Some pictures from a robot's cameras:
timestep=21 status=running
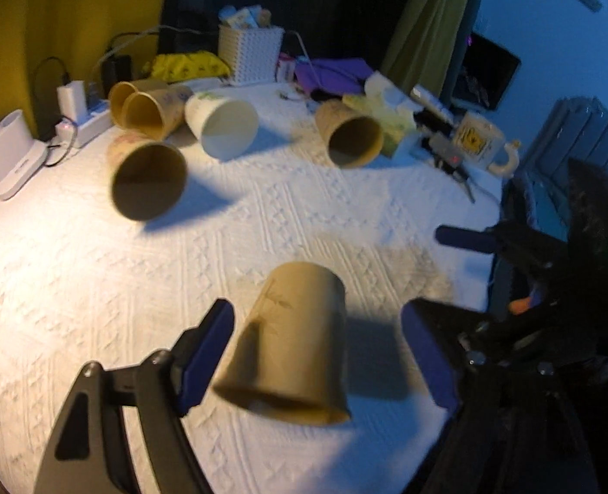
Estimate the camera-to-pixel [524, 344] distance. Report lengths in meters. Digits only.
0.100
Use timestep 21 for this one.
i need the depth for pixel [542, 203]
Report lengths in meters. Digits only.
1.175
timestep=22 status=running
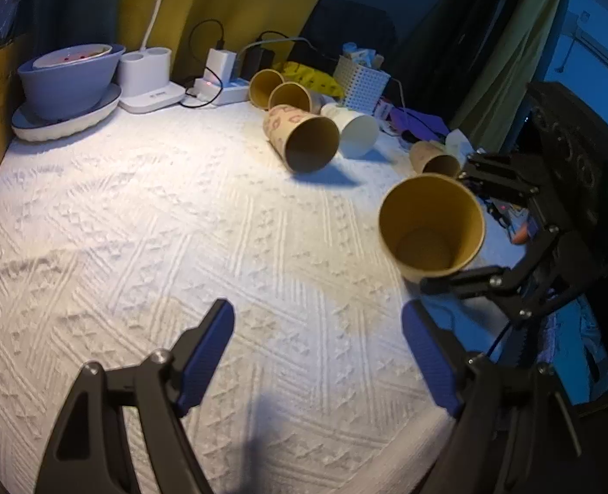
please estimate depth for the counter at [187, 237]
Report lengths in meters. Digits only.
0.185
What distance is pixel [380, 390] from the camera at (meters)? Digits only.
0.154
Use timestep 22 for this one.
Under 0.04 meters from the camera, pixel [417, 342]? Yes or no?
no
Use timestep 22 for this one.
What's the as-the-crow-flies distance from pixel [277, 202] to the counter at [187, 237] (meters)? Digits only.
0.095
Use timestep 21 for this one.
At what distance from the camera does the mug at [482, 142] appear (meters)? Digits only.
0.373
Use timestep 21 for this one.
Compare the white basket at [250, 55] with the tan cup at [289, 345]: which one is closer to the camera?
tan cup
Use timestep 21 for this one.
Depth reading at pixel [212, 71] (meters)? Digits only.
0.365
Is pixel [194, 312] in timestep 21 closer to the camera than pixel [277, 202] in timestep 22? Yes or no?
yes
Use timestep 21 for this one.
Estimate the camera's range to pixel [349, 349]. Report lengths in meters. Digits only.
0.179
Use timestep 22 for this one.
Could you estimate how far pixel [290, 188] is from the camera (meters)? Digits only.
0.270
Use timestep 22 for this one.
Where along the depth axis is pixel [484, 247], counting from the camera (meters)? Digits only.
0.334
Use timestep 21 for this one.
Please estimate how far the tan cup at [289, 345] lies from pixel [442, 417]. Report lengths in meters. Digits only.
0.151
